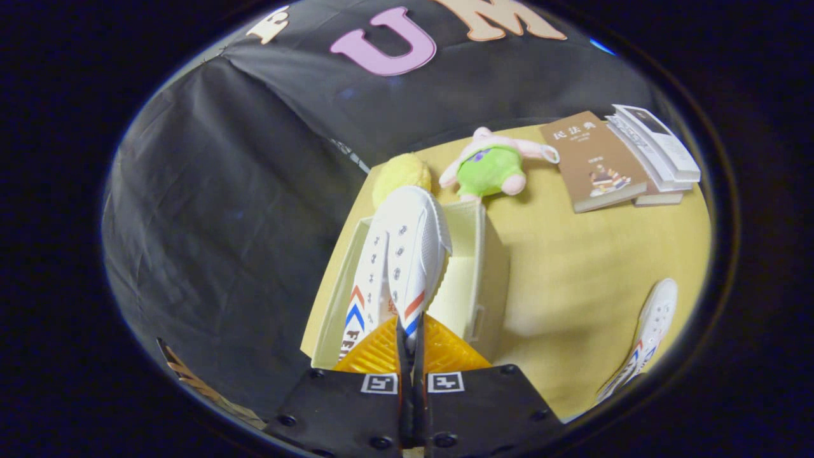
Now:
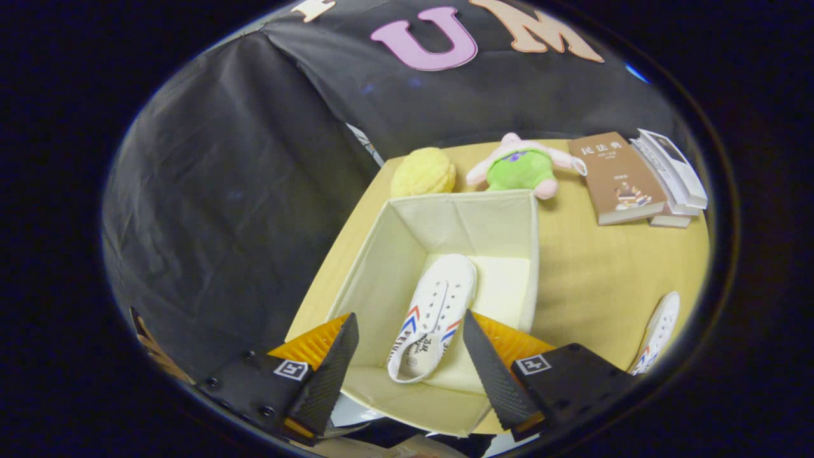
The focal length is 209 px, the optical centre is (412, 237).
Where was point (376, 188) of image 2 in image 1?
[361, 200]
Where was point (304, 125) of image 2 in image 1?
[286, 146]
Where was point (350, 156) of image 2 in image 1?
[335, 170]
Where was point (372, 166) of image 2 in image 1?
[359, 176]
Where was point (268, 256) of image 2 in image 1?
[274, 273]
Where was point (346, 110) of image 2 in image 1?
[323, 125]
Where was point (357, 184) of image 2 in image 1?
[346, 197]
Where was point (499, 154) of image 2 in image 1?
[466, 154]
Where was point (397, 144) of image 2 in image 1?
[378, 150]
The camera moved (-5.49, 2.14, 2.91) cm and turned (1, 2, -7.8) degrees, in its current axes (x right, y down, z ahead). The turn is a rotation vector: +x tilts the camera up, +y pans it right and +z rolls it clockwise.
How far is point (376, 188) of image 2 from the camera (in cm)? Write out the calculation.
Match in image 1: (361, 200)
Lens distortion: too large to triangulate
Depth by eye ≈ 71.1 cm
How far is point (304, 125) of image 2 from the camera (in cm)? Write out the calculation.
Match in image 1: (286, 146)
Lens distortion: too large to triangulate
Depth by eye ≈ 61.8 cm
